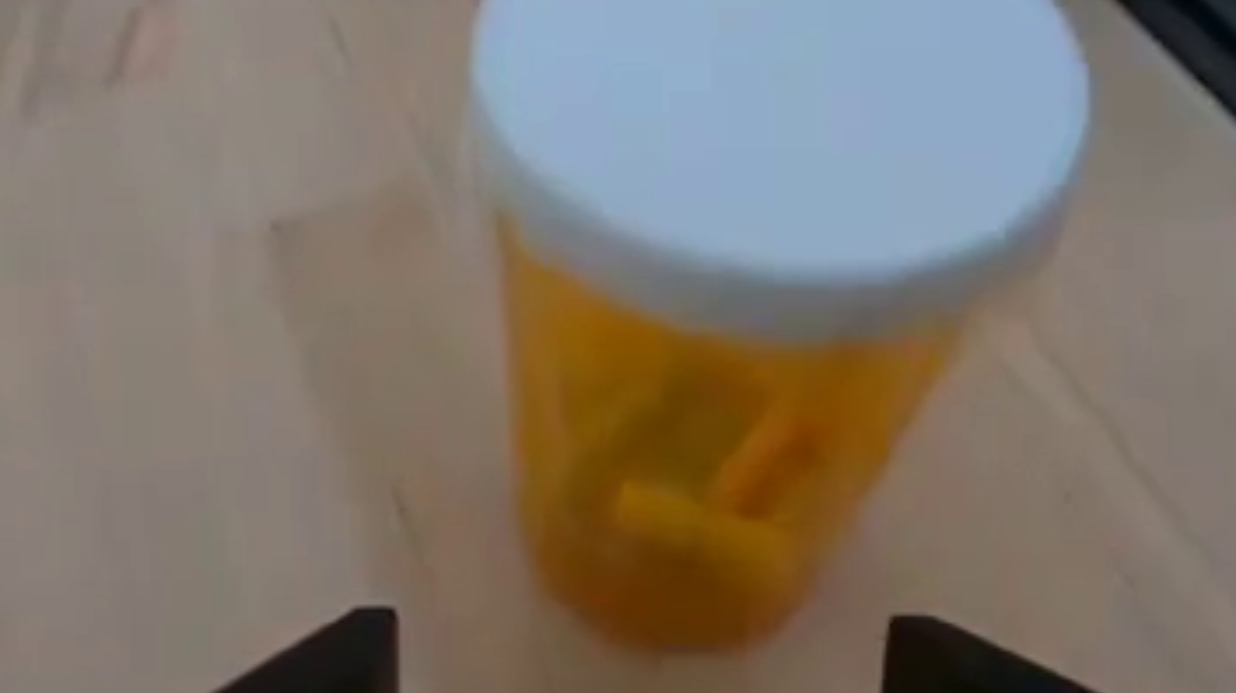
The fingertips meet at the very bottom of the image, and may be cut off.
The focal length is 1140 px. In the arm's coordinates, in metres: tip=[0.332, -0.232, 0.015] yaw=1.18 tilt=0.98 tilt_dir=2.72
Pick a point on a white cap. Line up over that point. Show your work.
White cap: pixel (779, 71)
Where the gripper would land: (662, 678)
Error right in the picture ≈ 0.005 m
Error up in the picture ≈ 0.024 m
Picture right, in the arm's axes = (cos(yaw), sin(yaw)) = (cos(1.18), sin(1.18)) = (0.381, 0.925)
Picture up, in the arm's axes = (-sin(yaw), cos(yaw)) = (-0.925, 0.381)
Move = error right × picture right + error up × picture up = 0.005 × (0.381, 0.925) + 0.024 × (-0.925, 0.381) = (-0.020, 0.014) m
Goal = tip + move = (0.332, -0.232) + (-0.020, 0.014) = (0.312, -0.218) m
Distance to move = √((-0.020)² + 0.014²) = 0.024 m
Lined up to begin with (within 0.02 m)? 0.024 ≥ 0.02, so no
